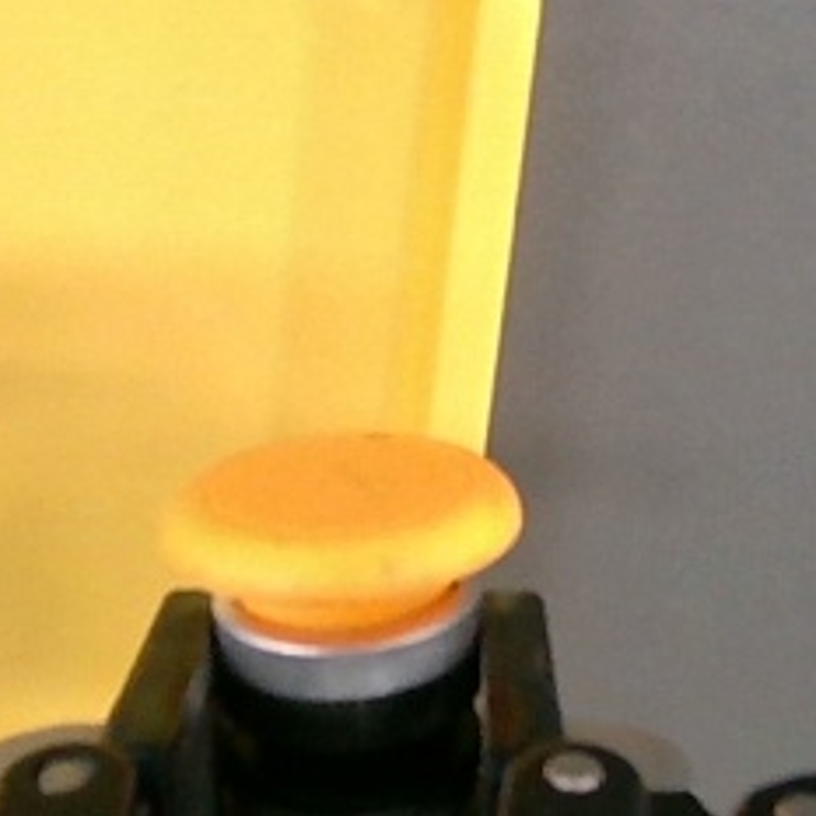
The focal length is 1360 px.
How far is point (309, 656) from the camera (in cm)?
13.2
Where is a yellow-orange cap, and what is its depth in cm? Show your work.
Location: (337, 537)
Edges: (166, 539), (516, 539)
Size in the image = 516 - 166 = 350 px
Physical size ≈ 3.6 cm
Distance = focal length × physical size / size in the image = 1360 × 3.6 / 350 = 14.0 cm
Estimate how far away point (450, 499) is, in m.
0.142
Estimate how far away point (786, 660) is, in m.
0.379
